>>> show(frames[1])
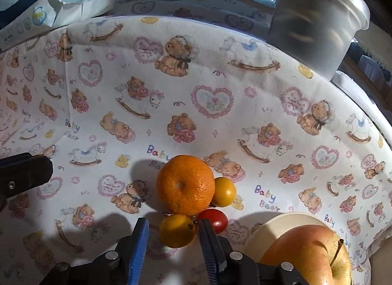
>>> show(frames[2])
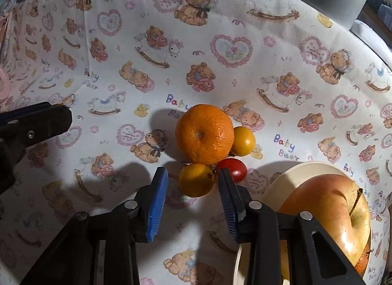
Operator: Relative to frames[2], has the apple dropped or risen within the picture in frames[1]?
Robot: dropped
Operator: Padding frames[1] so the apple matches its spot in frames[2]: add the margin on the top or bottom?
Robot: bottom
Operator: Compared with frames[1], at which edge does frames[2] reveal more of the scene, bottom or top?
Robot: bottom
